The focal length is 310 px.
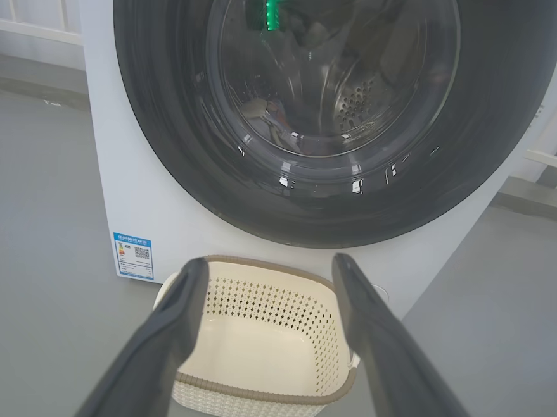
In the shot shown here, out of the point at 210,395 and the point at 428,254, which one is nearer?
the point at 210,395

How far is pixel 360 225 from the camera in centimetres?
41.9

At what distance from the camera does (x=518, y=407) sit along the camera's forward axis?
1.770 ft

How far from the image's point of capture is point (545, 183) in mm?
1420

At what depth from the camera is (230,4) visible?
32.8cm

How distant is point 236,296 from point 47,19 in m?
1.047

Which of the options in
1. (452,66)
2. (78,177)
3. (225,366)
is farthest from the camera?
(78,177)

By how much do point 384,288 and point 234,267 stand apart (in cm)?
26.7

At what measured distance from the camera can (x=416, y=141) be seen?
0.389m

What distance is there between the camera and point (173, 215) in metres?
0.475

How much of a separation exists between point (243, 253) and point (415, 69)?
35.8cm

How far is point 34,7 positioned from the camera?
0.903m

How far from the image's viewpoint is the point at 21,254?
22.72 inches

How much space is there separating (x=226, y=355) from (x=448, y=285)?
59.0 centimetres

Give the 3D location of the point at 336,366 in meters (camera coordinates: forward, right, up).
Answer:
(0.445, 0.084, -0.228)

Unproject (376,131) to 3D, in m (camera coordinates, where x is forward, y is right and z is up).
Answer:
(0.409, 0.129, 0.101)

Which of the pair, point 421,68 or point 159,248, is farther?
point 159,248

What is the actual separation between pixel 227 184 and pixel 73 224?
1.501 ft

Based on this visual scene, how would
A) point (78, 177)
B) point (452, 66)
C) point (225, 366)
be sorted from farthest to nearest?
point (78, 177) → point (225, 366) → point (452, 66)

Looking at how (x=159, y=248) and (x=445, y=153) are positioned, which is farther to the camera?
(x=159, y=248)

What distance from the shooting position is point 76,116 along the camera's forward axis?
101.0 cm

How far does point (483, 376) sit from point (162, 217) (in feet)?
2.160

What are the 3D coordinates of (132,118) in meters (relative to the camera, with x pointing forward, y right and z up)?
(0.389, -0.183, 0.114)
